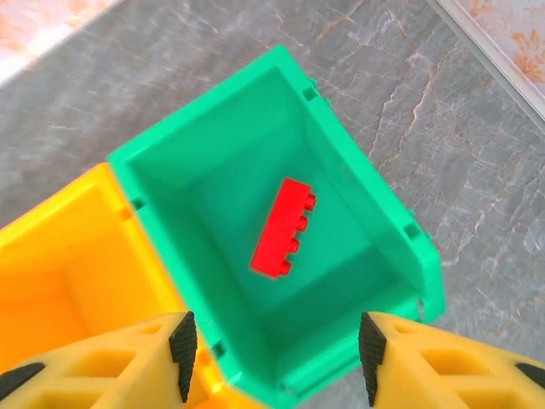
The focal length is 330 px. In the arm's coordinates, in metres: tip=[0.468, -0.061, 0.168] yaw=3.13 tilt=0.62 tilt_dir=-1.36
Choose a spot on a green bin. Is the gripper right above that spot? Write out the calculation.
Green bin: pixel (197, 182)
Where the gripper would land: (309, 281)
Error right in the image ≈ -0.086 m
Error up in the image ≈ 0.075 m
Image right, in the arm's axes = (cos(yaw), sin(yaw)) = (cos(3.13), sin(3.13)) = (-1.000, 0.012)
Image up, in the arm's axes = (-sin(yaw), cos(yaw)) = (-0.012, -1.000)
Move = error right * image right + error up * image up = -0.086 * (-1.000, 0.012) + 0.075 * (-0.012, -1.000) = (0.085, -0.076) m
Target = tip + move = (0.468, -0.061) + (0.085, -0.076) = (0.553, -0.137) m
Length of the move = sqrt(0.085^2 + (-0.076)^2) = 0.114 m
Lined up (within 0.02 m)? 0.114 >= 0.02, so no
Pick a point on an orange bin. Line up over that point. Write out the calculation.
Orange bin: pixel (69, 256)
Where the gripper would land: (309, 281)
Error right in the image ≈ -0.182 m
Error up in the image ≈ 0.017 m
Image right, in the arm's axes = (cos(yaw), sin(yaw)) = (cos(3.13), sin(3.13)) = (-1.000, 0.012)
Image up, in the arm's axes = (-sin(yaw), cos(yaw)) = (-0.012, -1.000)
Move = error right * image right + error up * image up = -0.182 * (-1.000, 0.012) + 0.017 * (-0.012, -1.000) = (0.182, -0.019) m
Target = tip + move = (0.468, -0.061) + (0.182, -0.019) = (0.650, -0.080) m
Length of the move = sqrt(0.182^2 + (-0.019)^2) = 0.183 m
Already lined up (within 0.02 m)? 0.183 >= 0.02, so no
